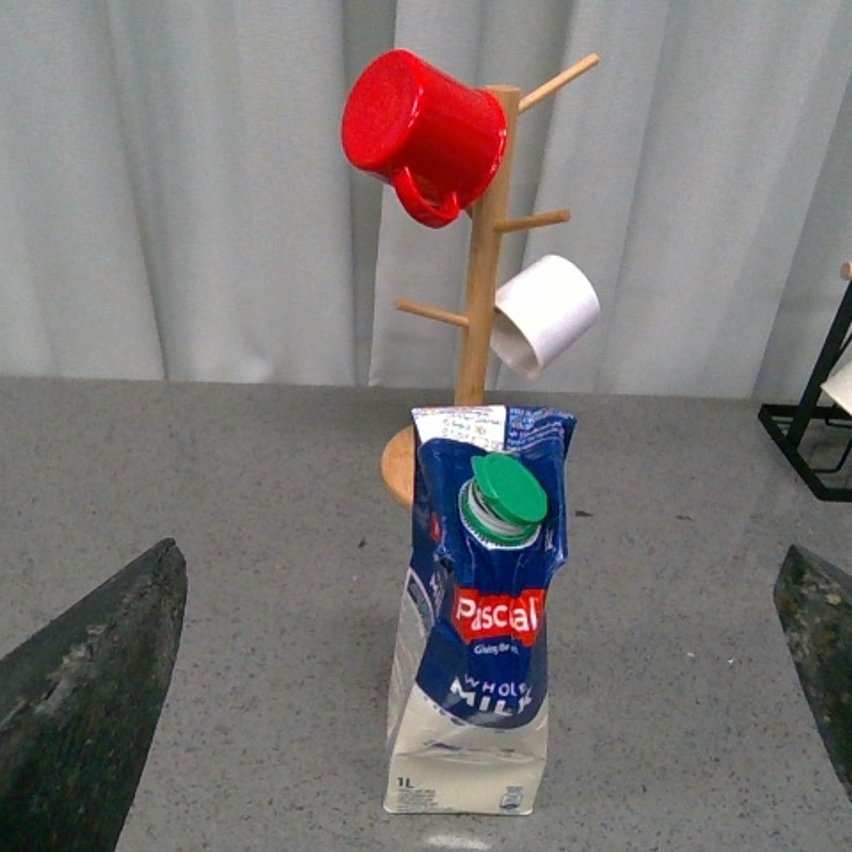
1. How is the small white cup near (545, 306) positioned relative to the camera? Give its x, y, z in cm, where the axes are x right, y down, z forward.
(9.7, -9.3, 50.4)
2. Give the 3D coordinates of the wooden mug tree relative to the camera origin, in cm, with the axis convention x right, y down, z forward.
(5.2, -14.7, 45.6)
3. What would the coordinates of the red mug be in the camera's reference frame (x right, y down, z forward), in cm?
(0.7, -16.2, 37.7)
